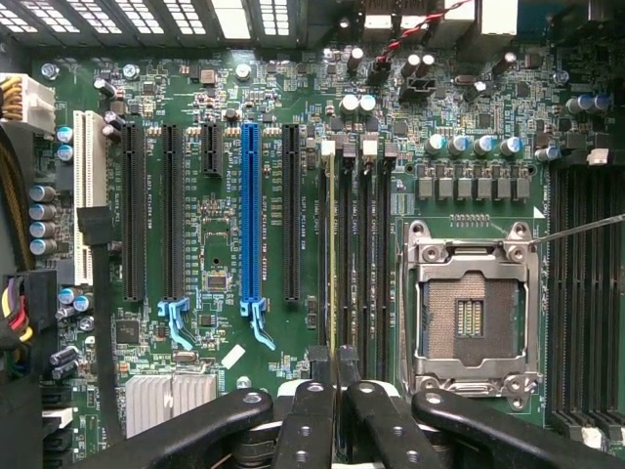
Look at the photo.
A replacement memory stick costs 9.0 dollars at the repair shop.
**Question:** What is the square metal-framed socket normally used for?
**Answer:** Holding a computer's processor

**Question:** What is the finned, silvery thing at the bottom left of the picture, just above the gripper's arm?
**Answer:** It is a metal heatsink.

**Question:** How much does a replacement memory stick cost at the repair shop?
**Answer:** A replacement memory stick costs 9.0 dollars.

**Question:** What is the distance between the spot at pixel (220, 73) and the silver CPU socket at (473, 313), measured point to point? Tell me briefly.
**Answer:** About 185 mm.

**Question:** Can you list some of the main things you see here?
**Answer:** Circuit board, expansion slots, capacitors, wires, black gripper

